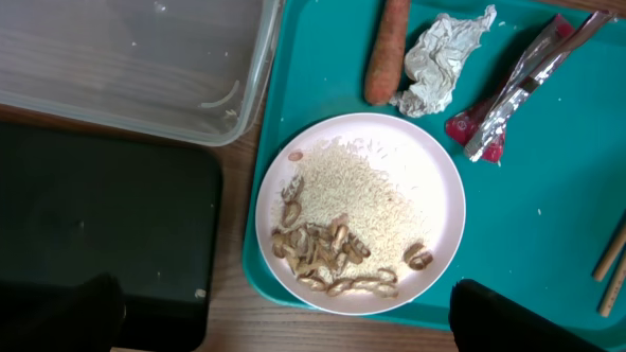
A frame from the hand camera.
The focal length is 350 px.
**Should the gripper translate right or left in the image frame to increase separation from the plate at (404, 153)?**
Left

**Based on the image, should the gripper go right or left to steer clear of the carrot?**
Left

**If the robot picked up the carrot, which way would it have to carry it in the image to reach the plate at (404, 153), down or up?**
Down

